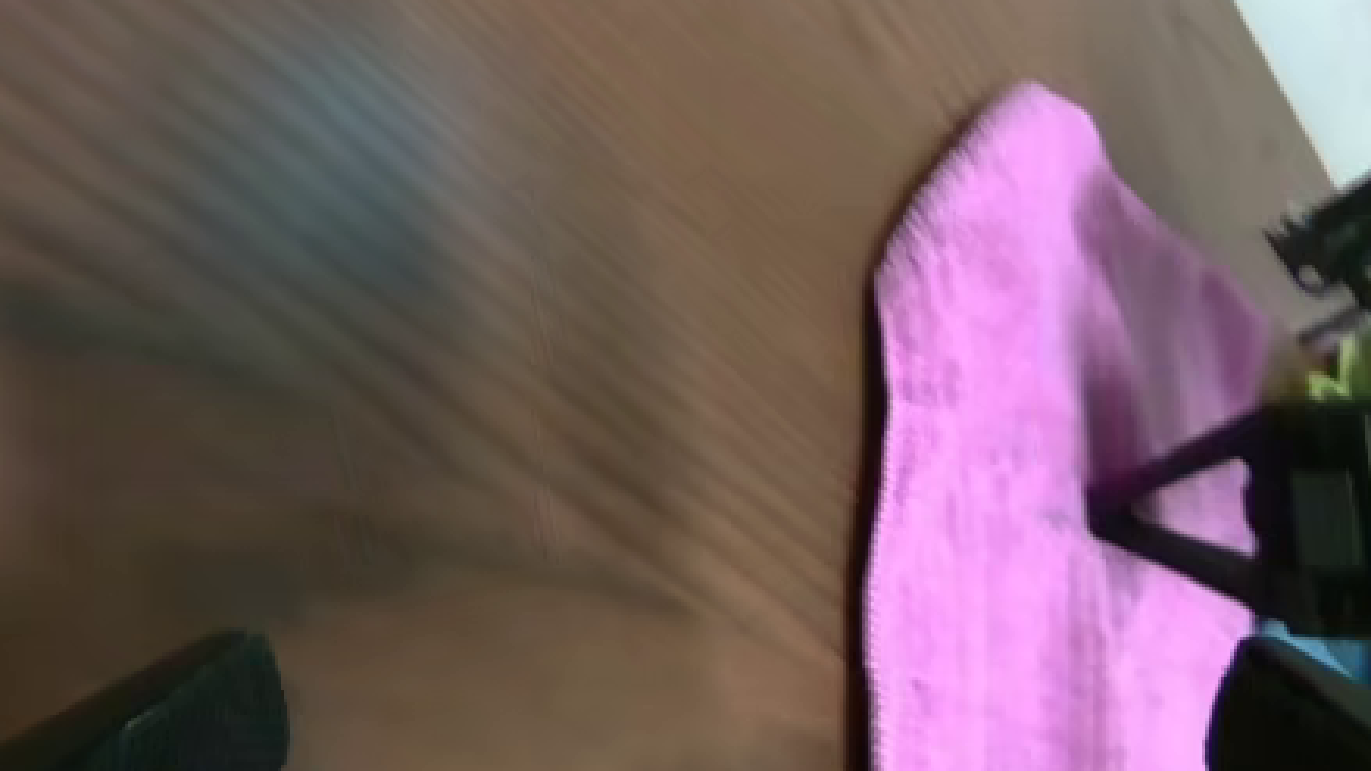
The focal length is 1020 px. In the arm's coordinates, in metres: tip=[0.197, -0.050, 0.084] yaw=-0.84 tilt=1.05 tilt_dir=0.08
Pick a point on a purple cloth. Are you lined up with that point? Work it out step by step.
Purple cloth: pixel (1075, 341)
Where the gripper would land if lowered straight down: (276, 665)
Gap right in the image ≈ 0.281 m
Gap up in the image ≈ 0.116 m
Image right, in the arm's axes = (cos(yaw), sin(yaw)) = (cos(-0.84), sin(-0.84)) = (0.667, -0.745)
Image up, in the arm's axes = (-sin(yaw), cos(yaw)) = (0.745, 0.667)
Move = gap right × image right + gap up × image up = 0.281 × (0.667, -0.745) + 0.116 × (0.745, 0.667) = (0.274, -0.132) m
New position = tip + move = (0.197, -0.050) + (0.274, -0.132) = (0.471, -0.182) m
Distance to move = √(0.274² + (-0.132)²) = 0.304 m
Lined up (within 0.02 m)? 0.304 ≥ 0.02, so no
